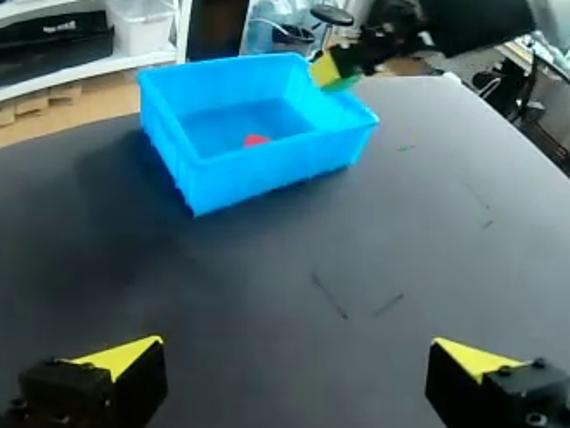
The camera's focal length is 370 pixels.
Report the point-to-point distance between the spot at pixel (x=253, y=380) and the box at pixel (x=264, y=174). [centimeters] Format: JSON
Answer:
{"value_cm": 19.0}
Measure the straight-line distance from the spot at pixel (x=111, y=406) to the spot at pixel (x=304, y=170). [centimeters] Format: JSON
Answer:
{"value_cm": 33.8}
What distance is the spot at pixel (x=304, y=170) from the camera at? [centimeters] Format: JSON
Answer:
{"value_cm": 39.0}
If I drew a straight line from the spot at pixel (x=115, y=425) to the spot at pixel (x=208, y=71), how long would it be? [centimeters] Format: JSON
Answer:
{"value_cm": 40.2}
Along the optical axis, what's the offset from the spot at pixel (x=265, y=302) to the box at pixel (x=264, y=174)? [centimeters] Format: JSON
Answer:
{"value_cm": 5.4}
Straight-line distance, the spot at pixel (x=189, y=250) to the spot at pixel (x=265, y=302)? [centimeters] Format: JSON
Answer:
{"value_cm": 8.1}
